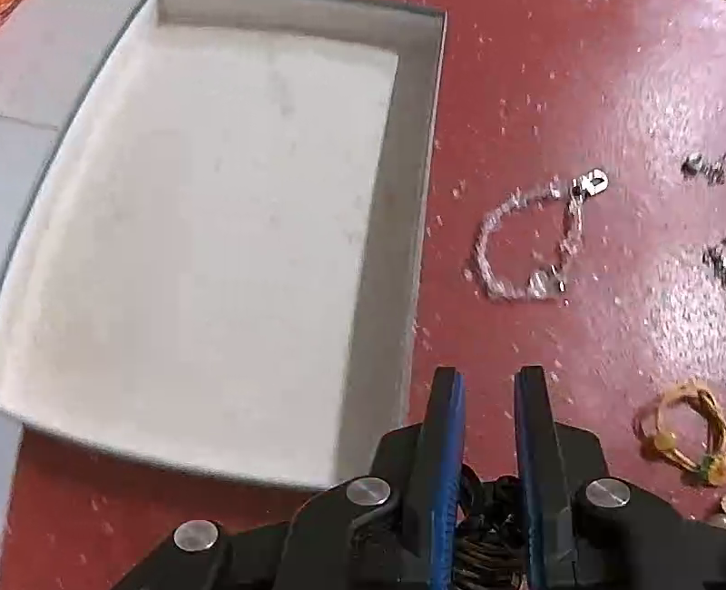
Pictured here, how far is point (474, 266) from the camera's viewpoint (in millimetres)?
295

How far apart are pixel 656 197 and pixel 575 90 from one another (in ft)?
0.324

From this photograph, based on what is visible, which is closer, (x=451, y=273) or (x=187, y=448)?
(x=187, y=448)

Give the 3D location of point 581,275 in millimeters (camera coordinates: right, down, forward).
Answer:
(121, -10, 295)

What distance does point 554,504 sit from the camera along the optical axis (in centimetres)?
7.8

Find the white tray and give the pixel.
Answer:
(194, 238)

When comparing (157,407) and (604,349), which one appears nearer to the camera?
(157,407)

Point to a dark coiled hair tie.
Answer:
(482, 555)

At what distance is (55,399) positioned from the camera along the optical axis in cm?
25.4

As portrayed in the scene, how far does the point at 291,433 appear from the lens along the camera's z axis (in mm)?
255

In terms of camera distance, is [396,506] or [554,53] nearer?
[396,506]

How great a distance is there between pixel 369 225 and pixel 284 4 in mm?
171

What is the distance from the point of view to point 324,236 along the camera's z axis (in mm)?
294

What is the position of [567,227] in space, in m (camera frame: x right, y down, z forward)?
(0.118, -0.039, 0.307)

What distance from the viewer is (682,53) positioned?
1.253 feet

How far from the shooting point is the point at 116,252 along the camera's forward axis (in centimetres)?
28.5

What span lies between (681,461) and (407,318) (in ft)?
0.535

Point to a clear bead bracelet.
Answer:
[531, 242]

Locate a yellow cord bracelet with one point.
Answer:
(688, 422)

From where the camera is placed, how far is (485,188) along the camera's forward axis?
0.316m

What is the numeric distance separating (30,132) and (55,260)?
37.40 inches
